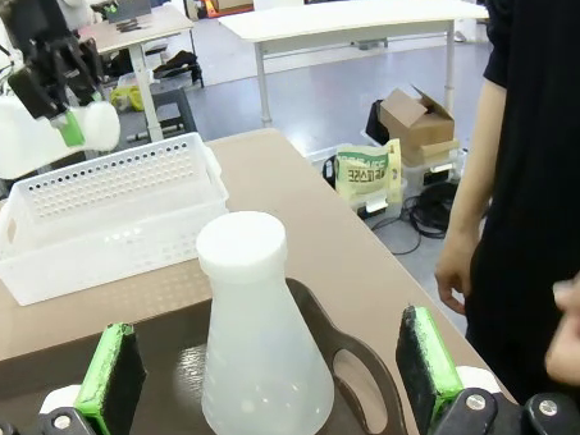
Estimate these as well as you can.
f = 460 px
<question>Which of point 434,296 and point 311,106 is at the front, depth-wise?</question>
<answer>Point 434,296.</answer>
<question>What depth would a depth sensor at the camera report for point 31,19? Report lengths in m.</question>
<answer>0.366m.</answer>
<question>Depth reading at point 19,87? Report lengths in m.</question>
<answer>0.368m.</answer>
